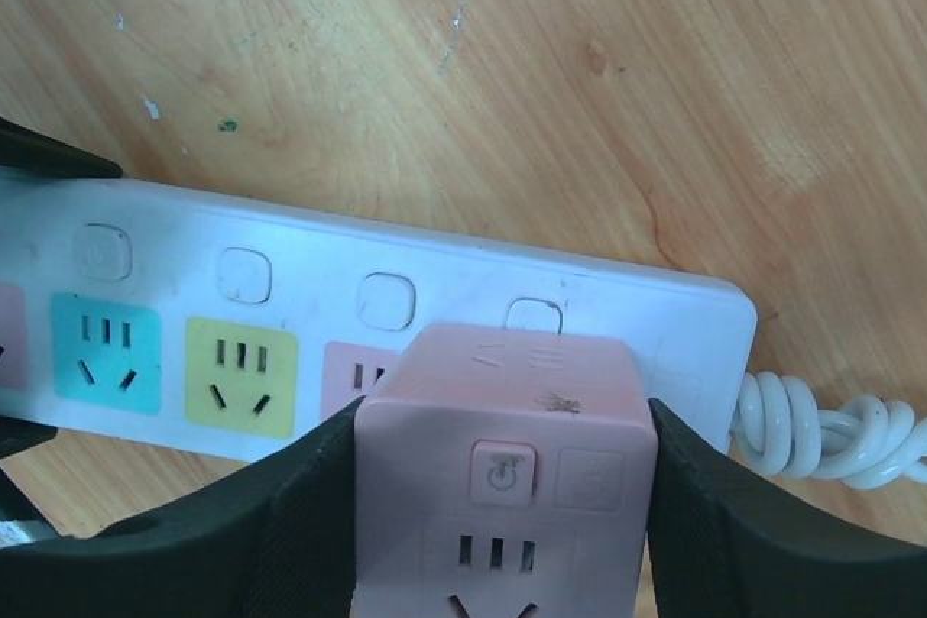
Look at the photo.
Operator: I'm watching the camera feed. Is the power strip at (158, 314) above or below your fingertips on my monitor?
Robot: The power strip at (158, 314) appears above the fingertips in the photo.
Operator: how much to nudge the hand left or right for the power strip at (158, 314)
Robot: Estimate: 0.104 metres to the left.
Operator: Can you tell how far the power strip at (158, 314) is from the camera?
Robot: It's roughly 0.180 metres from the lens.
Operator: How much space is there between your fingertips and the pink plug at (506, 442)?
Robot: approx 0.030 metres
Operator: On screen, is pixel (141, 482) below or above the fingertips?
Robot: In the picture, pixel (141, 482) is below the fingertips.
